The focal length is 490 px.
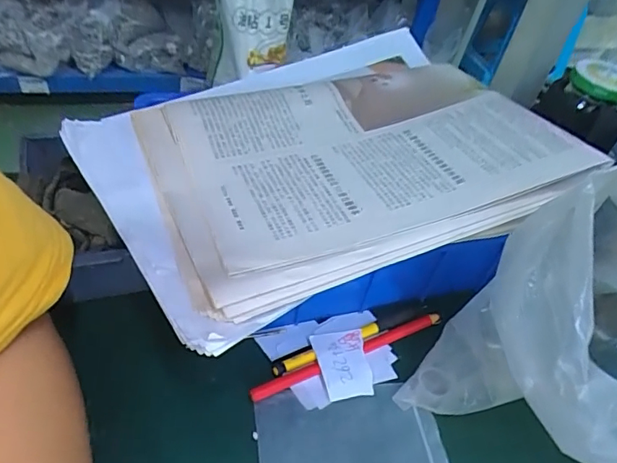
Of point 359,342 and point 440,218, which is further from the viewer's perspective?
point 359,342

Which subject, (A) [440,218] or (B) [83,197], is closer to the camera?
(A) [440,218]

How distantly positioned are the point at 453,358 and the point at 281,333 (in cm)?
13.0

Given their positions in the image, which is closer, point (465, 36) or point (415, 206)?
point (415, 206)

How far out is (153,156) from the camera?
37.3 centimetres

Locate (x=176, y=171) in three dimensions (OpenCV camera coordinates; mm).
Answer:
(-96, -43, 355)

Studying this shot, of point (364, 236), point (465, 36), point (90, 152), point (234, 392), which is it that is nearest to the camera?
point (364, 236)

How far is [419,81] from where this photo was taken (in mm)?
454

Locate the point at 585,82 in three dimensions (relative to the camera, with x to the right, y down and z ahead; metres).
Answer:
(0.202, -0.109, 0.365)

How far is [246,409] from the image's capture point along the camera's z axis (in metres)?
0.32

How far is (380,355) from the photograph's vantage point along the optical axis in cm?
36.4

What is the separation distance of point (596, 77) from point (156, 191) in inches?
12.78

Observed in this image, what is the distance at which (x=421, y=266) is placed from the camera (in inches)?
14.07

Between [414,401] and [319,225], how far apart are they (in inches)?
5.68

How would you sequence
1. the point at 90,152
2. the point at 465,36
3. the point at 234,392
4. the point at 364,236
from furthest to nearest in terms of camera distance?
the point at 465,36, the point at 90,152, the point at 234,392, the point at 364,236

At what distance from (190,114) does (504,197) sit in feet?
0.81

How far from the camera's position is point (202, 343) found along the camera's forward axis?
0.802 ft

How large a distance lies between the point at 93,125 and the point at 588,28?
1962 mm

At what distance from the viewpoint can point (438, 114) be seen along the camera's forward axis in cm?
38.1

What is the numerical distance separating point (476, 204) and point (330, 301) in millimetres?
125

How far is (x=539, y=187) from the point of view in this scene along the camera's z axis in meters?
0.31

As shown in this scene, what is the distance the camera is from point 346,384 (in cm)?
33.6

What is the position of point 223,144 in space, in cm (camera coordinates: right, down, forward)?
(-6.5, -6.6, 37.6)
